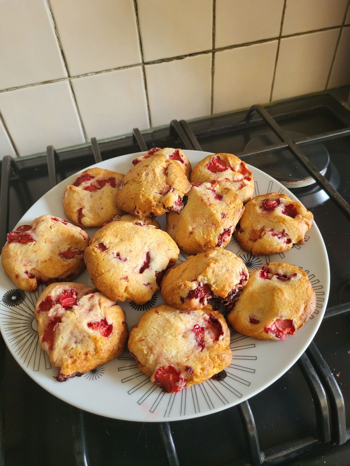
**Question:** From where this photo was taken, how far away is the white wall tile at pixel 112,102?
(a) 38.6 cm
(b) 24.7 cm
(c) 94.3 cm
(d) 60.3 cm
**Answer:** d

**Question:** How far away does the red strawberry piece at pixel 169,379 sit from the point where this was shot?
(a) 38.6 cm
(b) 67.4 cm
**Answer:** a

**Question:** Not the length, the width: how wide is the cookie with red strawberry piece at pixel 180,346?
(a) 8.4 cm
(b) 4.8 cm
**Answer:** a

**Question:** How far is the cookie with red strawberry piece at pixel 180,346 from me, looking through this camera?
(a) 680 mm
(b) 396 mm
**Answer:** b

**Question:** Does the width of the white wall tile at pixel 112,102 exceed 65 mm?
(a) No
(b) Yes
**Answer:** b

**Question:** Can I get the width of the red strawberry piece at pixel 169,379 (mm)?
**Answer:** 20 mm

